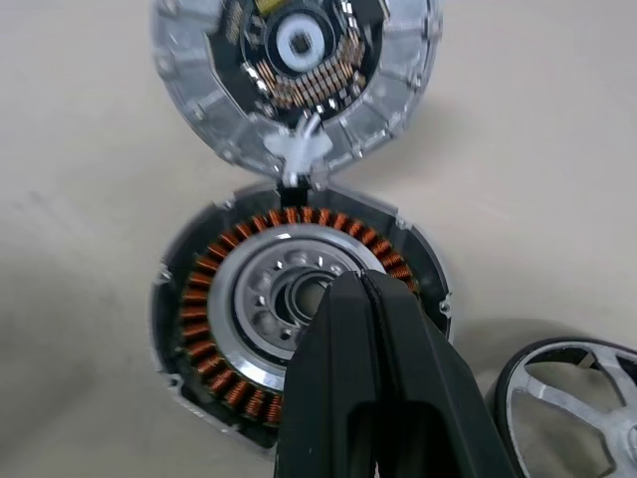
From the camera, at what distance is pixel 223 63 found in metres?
0.13

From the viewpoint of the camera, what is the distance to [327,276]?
0.432ft

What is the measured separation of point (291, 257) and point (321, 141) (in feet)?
0.14

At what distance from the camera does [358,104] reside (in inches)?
5.51

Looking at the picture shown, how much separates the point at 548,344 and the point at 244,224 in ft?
0.36

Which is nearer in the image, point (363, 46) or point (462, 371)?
point (462, 371)

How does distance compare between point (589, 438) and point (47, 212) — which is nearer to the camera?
point (589, 438)

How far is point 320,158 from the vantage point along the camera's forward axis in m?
0.14

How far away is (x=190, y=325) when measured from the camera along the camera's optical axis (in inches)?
4.76

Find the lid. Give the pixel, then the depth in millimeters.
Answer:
[300,71], 135 millimeters

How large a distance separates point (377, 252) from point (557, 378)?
0.08 metres

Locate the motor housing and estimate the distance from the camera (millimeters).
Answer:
(205, 329), 120 millimeters

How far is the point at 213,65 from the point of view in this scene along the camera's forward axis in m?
0.13

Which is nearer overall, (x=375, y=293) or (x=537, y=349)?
(x=375, y=293)

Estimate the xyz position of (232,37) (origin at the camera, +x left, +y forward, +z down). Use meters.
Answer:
(0.026, 0.125, -0.064)

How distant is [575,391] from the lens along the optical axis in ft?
0.44

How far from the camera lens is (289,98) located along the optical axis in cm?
13.7

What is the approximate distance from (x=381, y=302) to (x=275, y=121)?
0.09 m

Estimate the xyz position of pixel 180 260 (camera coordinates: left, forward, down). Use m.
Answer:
(0.043, 0.128, 0.007)
